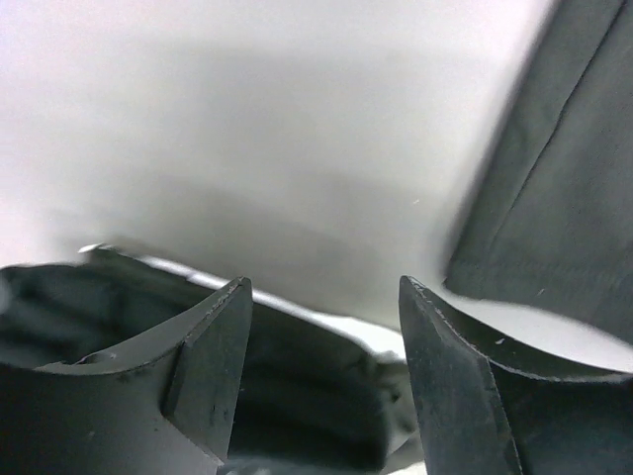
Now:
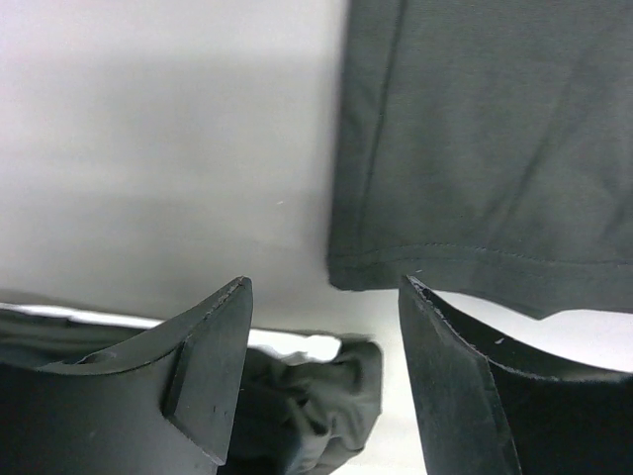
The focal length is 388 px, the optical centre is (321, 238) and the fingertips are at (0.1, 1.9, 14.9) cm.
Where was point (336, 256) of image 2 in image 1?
[461, 262]
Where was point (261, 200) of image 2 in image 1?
[399, 195]
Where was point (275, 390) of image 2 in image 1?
[369, 383]
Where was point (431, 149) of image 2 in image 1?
[594, 172]
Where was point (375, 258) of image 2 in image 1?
[500, 270]
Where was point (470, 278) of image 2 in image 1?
[594, 307]
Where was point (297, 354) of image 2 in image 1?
[388, 354]
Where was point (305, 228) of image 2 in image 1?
[435, 229]
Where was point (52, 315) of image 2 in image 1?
[174, 272]
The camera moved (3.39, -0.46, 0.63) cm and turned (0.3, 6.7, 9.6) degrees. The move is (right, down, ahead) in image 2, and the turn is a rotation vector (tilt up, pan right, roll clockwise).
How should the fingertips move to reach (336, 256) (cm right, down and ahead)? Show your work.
In image 1: (461, 262)
Lens distortion: small
Corrected for the turn = (461, 262) rotated by (-0.3, -6.7, -9.6) degrees = (414, 244)
Parallax in x = 414 - 336 = 78 px
Pixels from centre = 414 - 321 = 93 px
Depth = (focal length · move right - pixels from centre · move ahead) / parallax = (388 · 3.39 - 93 · 0.63) / 78 = (1315.32 - 58.59) / 78 = 1256.73 / 78 = 16.1 cm
Right of the camera = (x - centre x) · depth / focal length = (336 - 321) · 16.1 / 388 = 0.6 cm
Down from the camera = (y - centre y) · depth / focal length = (256 - 238) · 16.1 / 388 = 0.7 cm
From the fingertips = (right, down, depth) - fingertips = (0.6, 0.7, 16.1) - (0.1, 1.9, 14.9) = (0.5, -1.2, 1.2) cm
If I closed now, would that point be between the fingertips? no
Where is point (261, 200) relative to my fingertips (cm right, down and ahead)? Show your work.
In image 1: (399, 195)
Lens distortion: small
Corrected for the turn = (399, 195) rotated by (-0.3, -6.7, -9.6) degrees = (345, 189)
Parallax in x = 345 - 261 = 84 px
Pixels from centre = 345 - 321 = 24 px
Depth = (focal length · move right - pixels from centre · move ahead) / parallax = (388 · 3.39 - 24 · 0.63) / 84 = (1315.32 - 15.12) / 84 = 1300.2 / 84 = 15.5 cm
Right of the camera = (x - centre x) · depth / focal length = (261 - 321) · 15.5 / 388 = -2.4 cm
Down from the camera = (y - centre y) · depth / focal length = (200 - 238) · 15.5 / 388 = -1.5 cm
From the fingertips = (right, down, depth) - fingertips = (-2.4, -1.5, 15.5) - (0.1, 1.9, 14.9) = (-2.5, -3.4, 0.6) cm
If I closed now, would that point be between the fingertips? no
